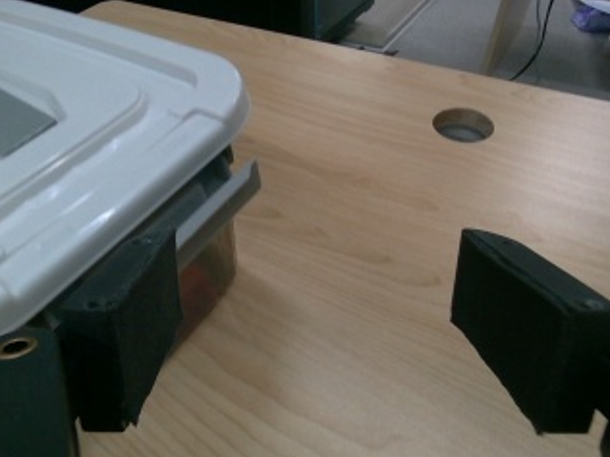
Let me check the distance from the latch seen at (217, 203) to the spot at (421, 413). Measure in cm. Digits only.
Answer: 14.9
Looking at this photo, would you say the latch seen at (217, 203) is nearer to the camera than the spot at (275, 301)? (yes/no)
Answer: Yes
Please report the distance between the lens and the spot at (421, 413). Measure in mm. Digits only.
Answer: 212
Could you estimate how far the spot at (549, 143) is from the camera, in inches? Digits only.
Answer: 13.5
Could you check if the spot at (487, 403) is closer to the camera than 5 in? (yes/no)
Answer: No
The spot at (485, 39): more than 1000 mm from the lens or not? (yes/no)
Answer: Yes
